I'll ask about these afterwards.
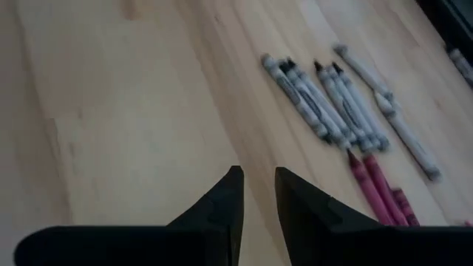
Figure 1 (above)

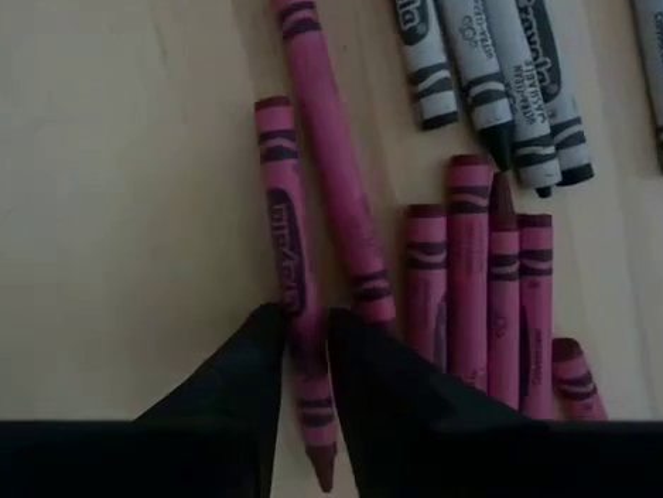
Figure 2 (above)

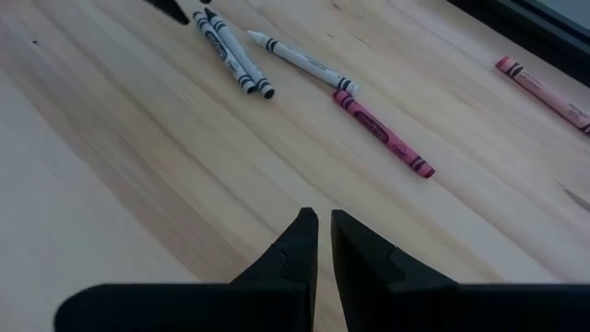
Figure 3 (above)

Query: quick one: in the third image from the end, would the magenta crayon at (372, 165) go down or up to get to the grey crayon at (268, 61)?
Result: Up.
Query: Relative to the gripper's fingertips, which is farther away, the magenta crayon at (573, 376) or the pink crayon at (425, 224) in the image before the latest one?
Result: The magenta crayon.
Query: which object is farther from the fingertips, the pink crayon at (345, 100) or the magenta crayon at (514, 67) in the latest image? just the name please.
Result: The magenta crayon.
